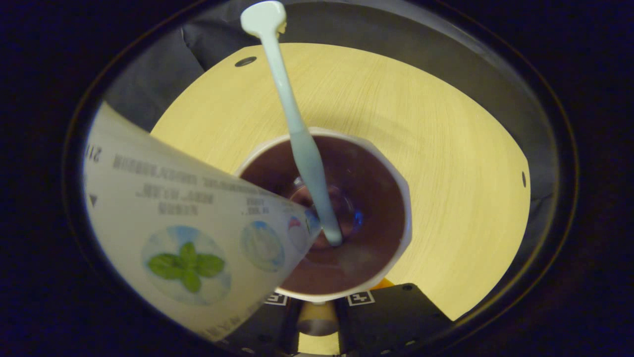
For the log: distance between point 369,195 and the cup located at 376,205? Estimated: 0.010 meters.
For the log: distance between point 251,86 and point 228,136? Estimated: 0.114 meters.
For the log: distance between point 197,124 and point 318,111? Estimated: 0.214 meters.
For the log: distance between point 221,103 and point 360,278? Estimated: 0.319 meters.
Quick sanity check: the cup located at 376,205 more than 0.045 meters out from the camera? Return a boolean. True
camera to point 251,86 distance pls It's 0.199 meters away.
